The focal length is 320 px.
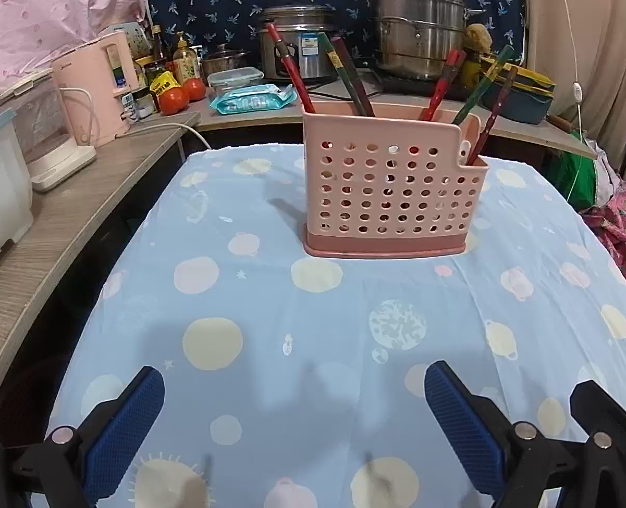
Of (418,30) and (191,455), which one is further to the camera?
(418,30)

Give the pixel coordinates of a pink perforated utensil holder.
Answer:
(390,189)

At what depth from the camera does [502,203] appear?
415 millimetres

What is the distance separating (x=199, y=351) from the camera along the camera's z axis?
0.248m

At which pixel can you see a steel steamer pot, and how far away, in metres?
(419, 28), 0.657 metres

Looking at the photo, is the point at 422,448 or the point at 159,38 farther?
the point at 159,38

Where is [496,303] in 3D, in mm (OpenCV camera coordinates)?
(183, 46, 279)

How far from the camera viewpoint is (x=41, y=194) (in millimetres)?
418

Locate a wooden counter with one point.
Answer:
(46, 246)

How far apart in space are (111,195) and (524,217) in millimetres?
588

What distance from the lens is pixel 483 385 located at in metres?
0.218

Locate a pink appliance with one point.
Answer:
(98,85)

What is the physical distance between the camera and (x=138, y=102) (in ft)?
2.442

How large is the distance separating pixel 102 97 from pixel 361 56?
940 mm

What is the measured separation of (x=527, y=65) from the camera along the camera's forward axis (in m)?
0.840

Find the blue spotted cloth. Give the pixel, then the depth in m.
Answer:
(343, 330), 0.265 m

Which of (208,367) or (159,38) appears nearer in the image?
(208,367)

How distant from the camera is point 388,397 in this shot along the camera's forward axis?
219mm

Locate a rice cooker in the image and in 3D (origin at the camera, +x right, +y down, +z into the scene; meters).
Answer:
(299, 46), at (-0.029, -0.598, 0.782)

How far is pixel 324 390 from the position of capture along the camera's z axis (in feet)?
0.738

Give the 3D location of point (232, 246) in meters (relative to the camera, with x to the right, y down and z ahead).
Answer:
(-0.087, -0.008, 0.342)

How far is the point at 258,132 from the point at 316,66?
1.112 ft

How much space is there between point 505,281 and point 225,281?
29.2 centimetres
